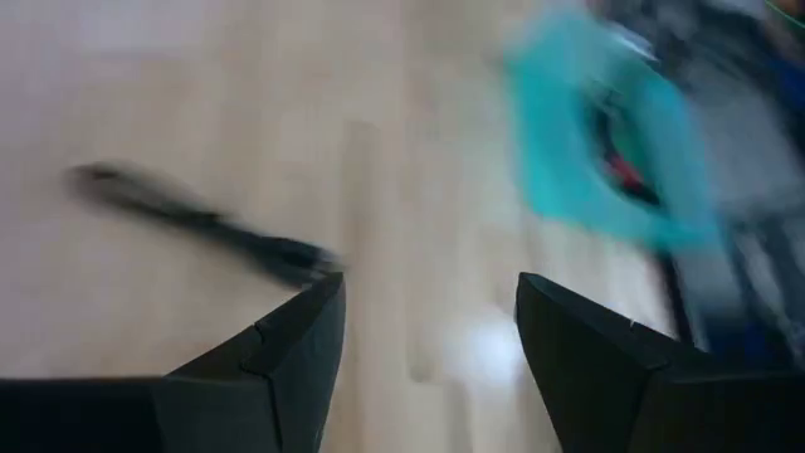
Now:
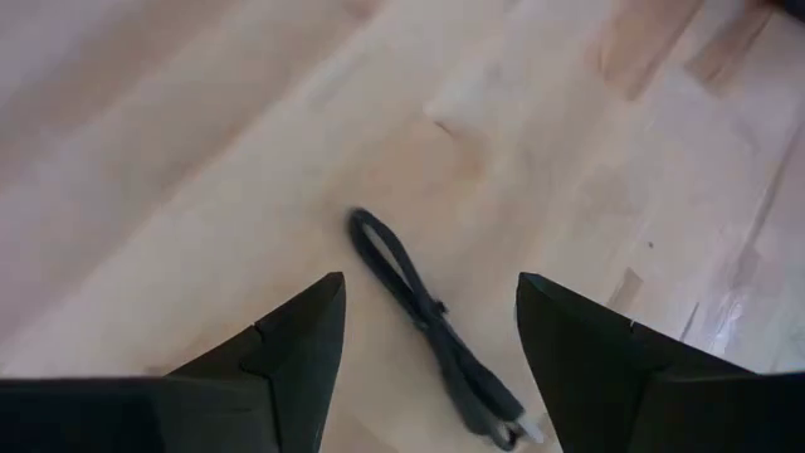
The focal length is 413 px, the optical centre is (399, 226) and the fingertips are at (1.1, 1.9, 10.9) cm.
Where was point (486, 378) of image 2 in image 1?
[279, 243]
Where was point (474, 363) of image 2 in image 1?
[264, 238]
